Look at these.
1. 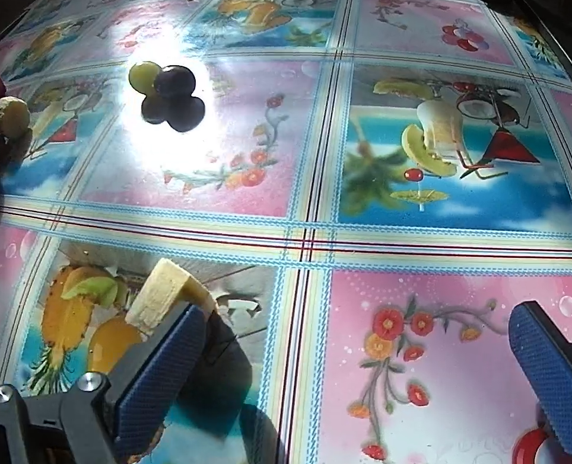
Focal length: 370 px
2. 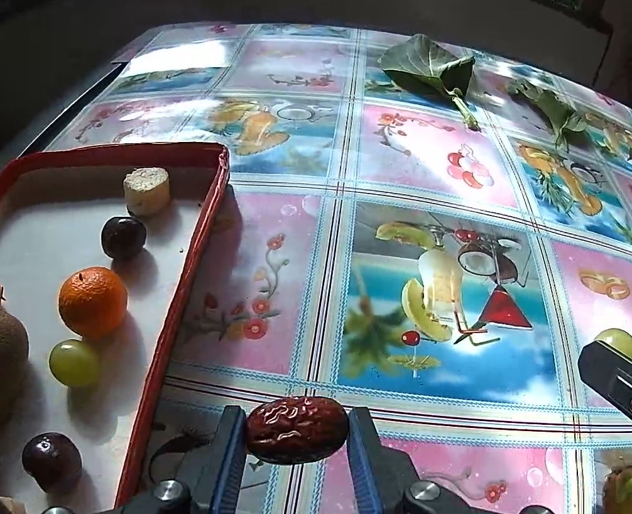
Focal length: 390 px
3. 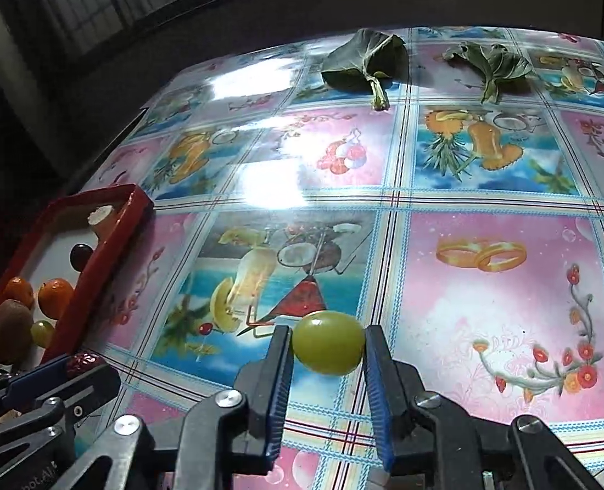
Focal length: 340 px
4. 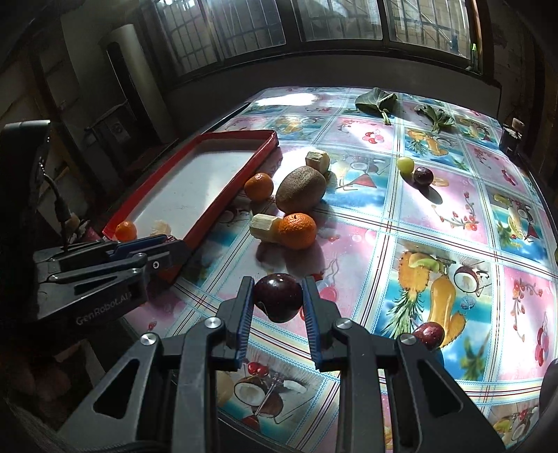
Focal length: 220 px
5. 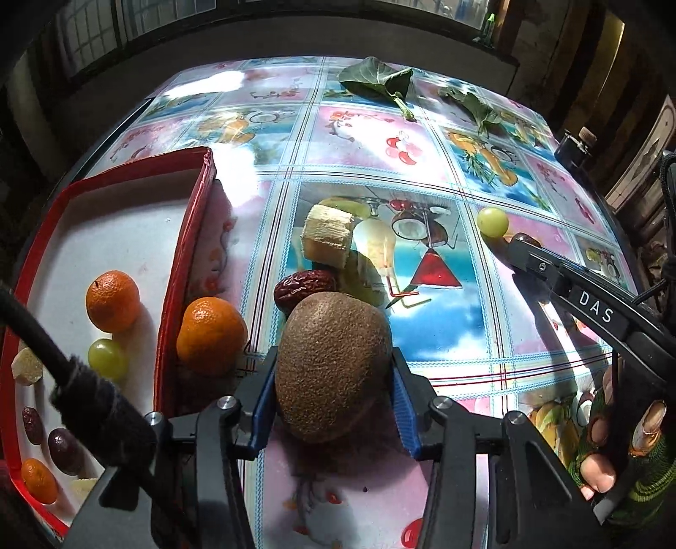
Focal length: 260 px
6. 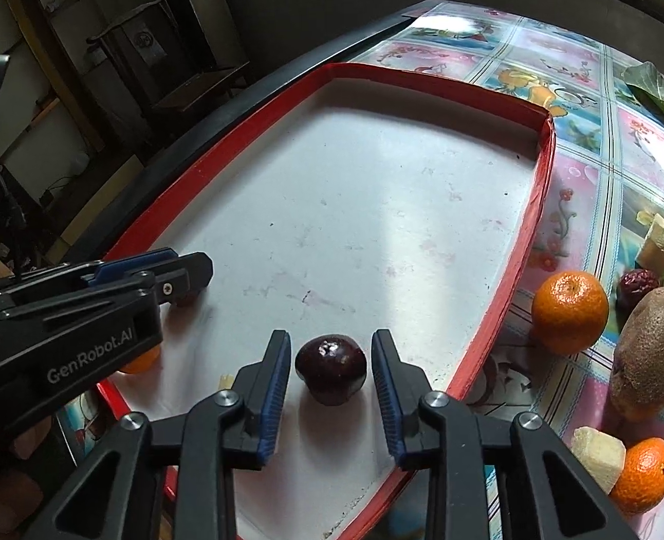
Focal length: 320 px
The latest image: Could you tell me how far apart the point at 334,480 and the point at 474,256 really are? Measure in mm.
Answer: ~120 mm
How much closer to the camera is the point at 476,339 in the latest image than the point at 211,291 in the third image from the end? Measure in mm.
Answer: 78 mm
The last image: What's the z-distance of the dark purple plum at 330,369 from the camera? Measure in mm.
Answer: ~105 mm
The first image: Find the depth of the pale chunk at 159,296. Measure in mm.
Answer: ~117 mm
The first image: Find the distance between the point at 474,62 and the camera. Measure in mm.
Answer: ~215 mm
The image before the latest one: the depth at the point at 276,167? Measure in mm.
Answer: ~188 mm
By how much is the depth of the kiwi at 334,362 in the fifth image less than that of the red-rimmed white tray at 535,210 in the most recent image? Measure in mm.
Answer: 34 mm
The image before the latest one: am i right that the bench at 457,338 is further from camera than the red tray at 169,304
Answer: Yes
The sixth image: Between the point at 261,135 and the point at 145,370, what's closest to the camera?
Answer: The point at 145,370
